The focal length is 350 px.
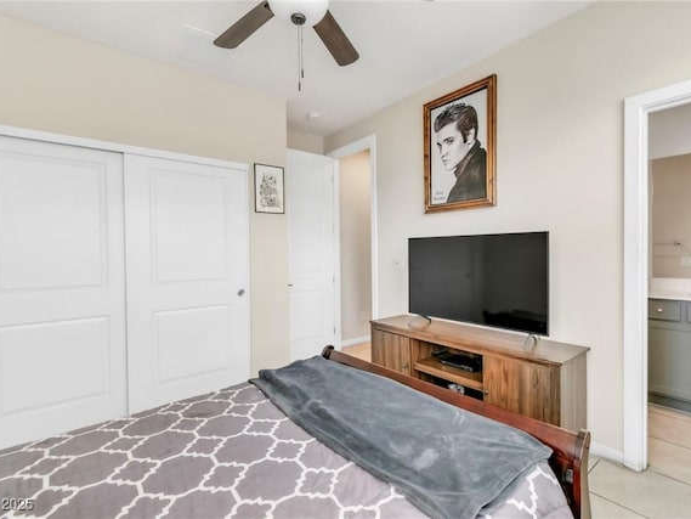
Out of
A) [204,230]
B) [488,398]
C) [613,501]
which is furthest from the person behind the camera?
[204,230]

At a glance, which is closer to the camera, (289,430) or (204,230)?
(289,430)

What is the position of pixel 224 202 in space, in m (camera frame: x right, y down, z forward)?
(-1.03, -0.49, 3.01)

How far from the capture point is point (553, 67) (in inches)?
88.6

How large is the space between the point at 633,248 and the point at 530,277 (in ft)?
1.78

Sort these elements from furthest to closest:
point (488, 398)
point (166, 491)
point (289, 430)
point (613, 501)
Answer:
point (488, 398)
point (613, 501)
point (289, 430)
point (166, 491)

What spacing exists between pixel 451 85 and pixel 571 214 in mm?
1448

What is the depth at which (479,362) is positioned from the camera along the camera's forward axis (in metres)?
2.52

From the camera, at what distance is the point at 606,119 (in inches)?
79.8

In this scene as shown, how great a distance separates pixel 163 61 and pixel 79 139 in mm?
863

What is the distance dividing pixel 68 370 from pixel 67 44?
2180 millimetres

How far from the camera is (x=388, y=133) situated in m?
3.49

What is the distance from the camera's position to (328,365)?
189 centimetres

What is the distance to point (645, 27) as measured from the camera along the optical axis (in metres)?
1.88

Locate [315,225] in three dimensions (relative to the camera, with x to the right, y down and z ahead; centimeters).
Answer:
(-34, -38, 396)

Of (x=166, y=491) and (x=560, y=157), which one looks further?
(x=560, y=157)

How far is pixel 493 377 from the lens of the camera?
2132 mm

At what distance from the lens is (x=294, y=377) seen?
1.78 m

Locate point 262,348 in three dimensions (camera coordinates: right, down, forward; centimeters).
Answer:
(-76, 81, 322)

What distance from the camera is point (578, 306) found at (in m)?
2.16

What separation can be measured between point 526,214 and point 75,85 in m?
3.22

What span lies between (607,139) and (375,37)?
1.59 m

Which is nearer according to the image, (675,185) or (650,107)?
(650,107)
